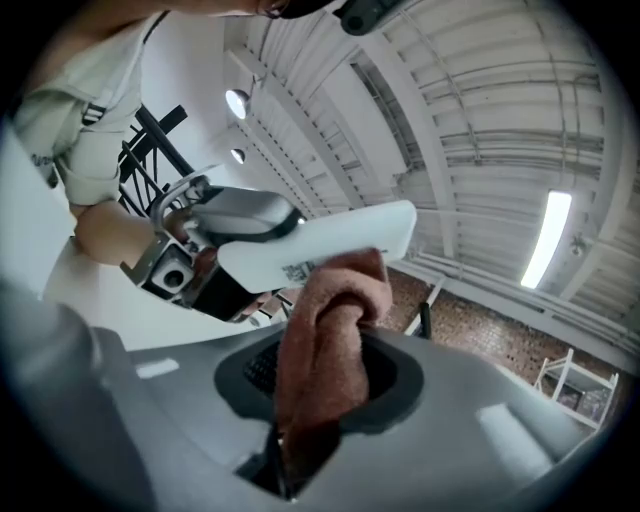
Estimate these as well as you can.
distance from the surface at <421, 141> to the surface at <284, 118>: 2.97 m
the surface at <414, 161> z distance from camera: 1.63 m
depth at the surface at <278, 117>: 2.74 m
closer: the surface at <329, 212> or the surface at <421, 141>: The surface at <421, 141>
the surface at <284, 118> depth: 2.66 m
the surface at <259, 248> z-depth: 0.08 m
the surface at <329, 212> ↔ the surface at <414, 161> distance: 3.56 m
